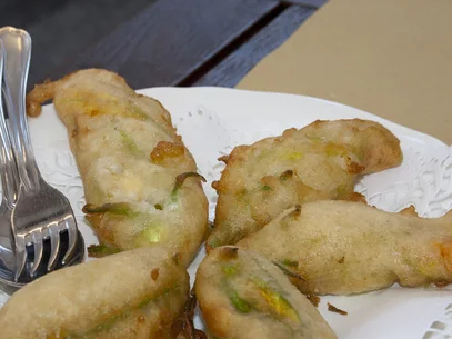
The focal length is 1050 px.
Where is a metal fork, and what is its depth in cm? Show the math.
Position in the image: (34, 193)
Edges: (8, 27), (48, 269)
Span in pixels = sqrt((48 - 8)^2 + (269 - 27)^2) = 245 px
Physical span ≈ 15.7 cm
Depth = focal length * physical span / span in pixels = 1050 * 15.7 / 245 = 67.3 cm
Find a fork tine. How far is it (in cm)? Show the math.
Position in the image: (70, 238)
Edges: (66, 263), (71, 216)
Span in pixels = sqrt((71 - 66)^2 + (263 - 216)^2) = 47 px
Physical span ≈ 3.0 cm
Depth = focal length * physical span / span in pixels = 1050 * 3.0 / 47 = 67.0 cm
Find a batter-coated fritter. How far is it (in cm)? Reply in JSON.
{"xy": [81, 329], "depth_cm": 56.4}
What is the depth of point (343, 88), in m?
0.834
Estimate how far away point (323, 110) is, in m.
0.748
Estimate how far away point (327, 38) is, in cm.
88.6
